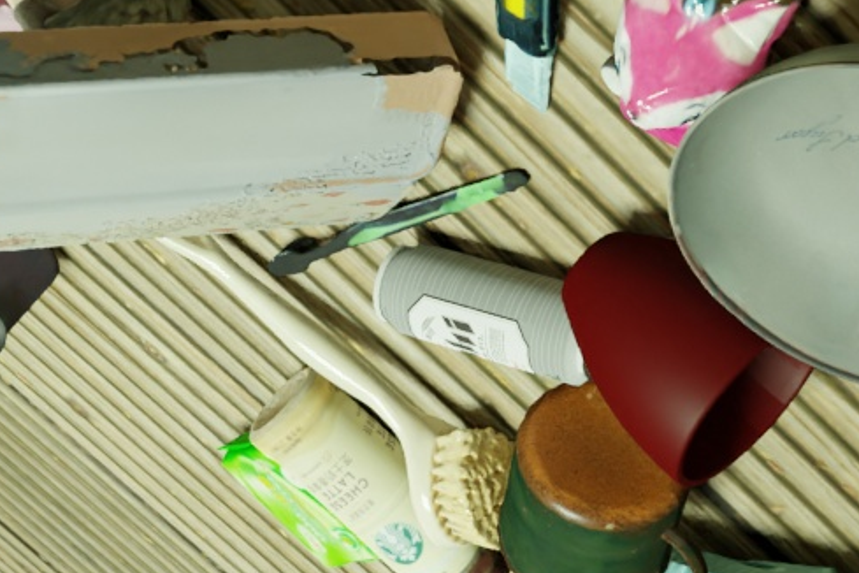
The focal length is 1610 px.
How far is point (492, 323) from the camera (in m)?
0.710
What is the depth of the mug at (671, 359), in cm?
66.1
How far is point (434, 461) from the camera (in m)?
0.809
